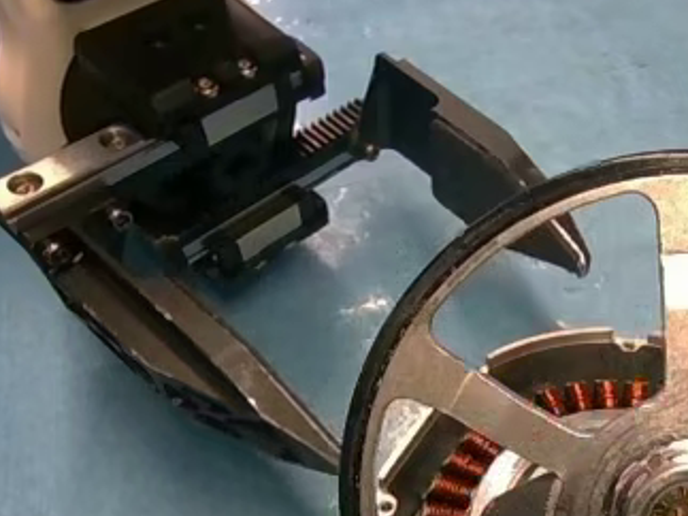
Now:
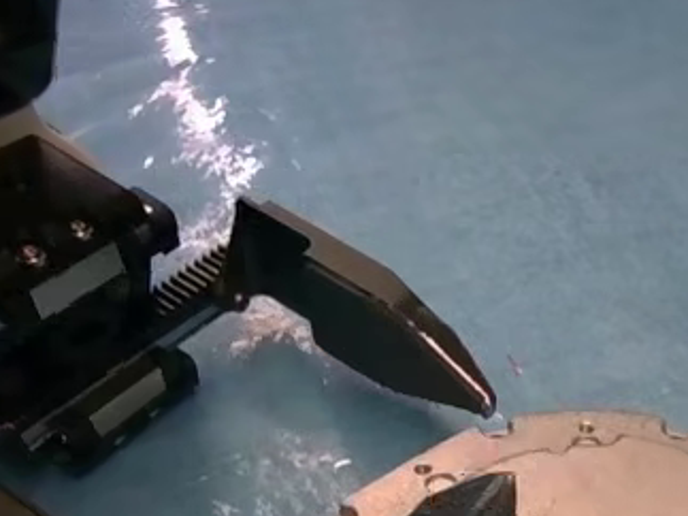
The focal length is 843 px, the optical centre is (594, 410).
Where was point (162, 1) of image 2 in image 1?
out of view
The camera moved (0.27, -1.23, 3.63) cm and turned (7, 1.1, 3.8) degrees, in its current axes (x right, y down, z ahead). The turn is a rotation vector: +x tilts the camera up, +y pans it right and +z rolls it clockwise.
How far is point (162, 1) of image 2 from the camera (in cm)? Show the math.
Same point in image 1: out of view, so can't triangulate
Estimated depth ≈ 33.2 cm
